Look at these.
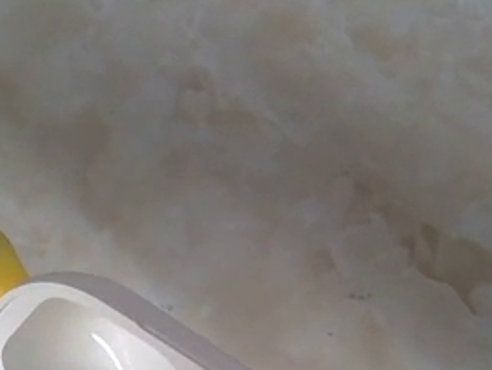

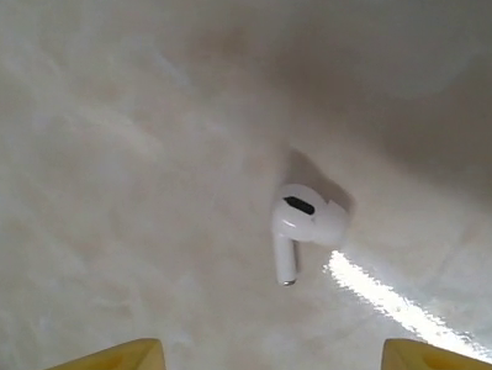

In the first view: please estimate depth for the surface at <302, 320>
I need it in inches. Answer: It's about 12.3 inches away.
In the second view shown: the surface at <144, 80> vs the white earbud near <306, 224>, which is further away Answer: The surface at <144, 80> lies farther out.
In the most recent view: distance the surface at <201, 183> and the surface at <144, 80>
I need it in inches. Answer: The distance is about 1.5 inches.
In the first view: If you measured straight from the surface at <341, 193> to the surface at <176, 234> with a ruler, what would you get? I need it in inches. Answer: My estimate is 3.0 inches.
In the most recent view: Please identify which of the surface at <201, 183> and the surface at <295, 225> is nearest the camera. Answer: The surface at <295, 225>.
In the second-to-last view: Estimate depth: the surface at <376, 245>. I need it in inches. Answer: About 12.7 inches.
